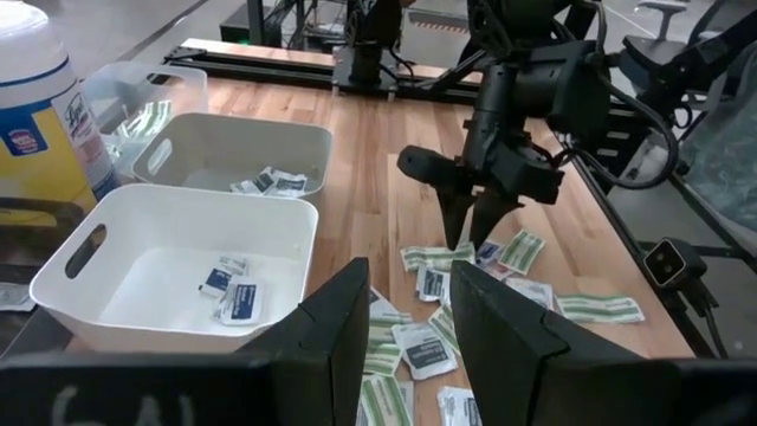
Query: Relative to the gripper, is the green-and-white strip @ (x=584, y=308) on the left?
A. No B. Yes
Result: A
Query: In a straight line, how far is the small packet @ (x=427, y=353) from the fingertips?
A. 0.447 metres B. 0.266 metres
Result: B
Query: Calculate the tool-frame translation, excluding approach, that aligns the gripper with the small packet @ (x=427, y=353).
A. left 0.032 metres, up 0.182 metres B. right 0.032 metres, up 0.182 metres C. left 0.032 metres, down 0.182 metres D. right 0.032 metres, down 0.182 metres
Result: D
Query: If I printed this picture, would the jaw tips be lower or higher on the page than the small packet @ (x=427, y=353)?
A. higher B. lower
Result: A
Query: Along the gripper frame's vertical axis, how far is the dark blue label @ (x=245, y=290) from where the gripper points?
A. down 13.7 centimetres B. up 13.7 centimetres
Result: A
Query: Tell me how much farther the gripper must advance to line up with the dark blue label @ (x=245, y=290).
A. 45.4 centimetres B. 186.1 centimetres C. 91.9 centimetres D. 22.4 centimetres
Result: D
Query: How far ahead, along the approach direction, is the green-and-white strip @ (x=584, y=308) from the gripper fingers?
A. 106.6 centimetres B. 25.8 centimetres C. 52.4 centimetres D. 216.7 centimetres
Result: B
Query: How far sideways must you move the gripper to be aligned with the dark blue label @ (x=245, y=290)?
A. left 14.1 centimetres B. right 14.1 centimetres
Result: A
